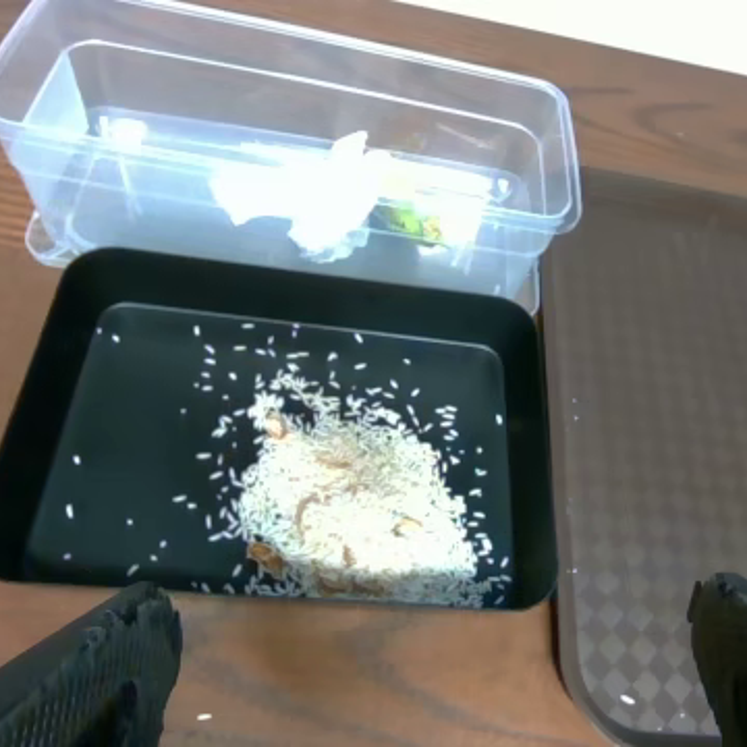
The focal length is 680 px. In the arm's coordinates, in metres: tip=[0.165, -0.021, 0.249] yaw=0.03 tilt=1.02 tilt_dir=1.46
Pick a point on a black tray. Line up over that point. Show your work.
Black tray: pixel (113, 424)
Going straight down, the gripper lands at: (302, 732)
Offset right in the image ≈ -0.118 m
Offset up in the image ≈ 0.148 m
Image right, in the arm's axes = (cos(yaw), sin(yaw)) = (cos(0.03), sin(0.03)) = (1.000, 0.030)
Image up, in the arm's axes = (-sin(yaw), cos(yaw)) = (-0.030, 1.000)
Move = offset right × image right + offset up × image up = -0.118 × (1.000, 0.030) + 0.148 × (-0.030, 1.000) = (-0.122, 0.144) m
New position = tip + move = (0.165, -0.021) + (-0.122, 0.144) = (0.043, 0.123) m
Distance to move = √((-0.122)² + 0.144²) = 0.189 m
Lined up before the move (within 0.02 m)? 0.189 ≥ 0.02, so no
